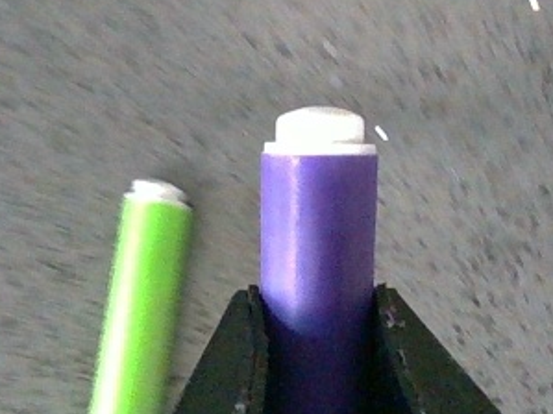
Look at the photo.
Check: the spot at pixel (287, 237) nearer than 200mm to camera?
yes
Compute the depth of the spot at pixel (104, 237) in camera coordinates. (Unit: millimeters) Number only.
192
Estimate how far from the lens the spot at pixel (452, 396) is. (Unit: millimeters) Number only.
79
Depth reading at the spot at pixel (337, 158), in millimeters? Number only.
89
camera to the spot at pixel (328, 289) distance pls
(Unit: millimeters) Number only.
89
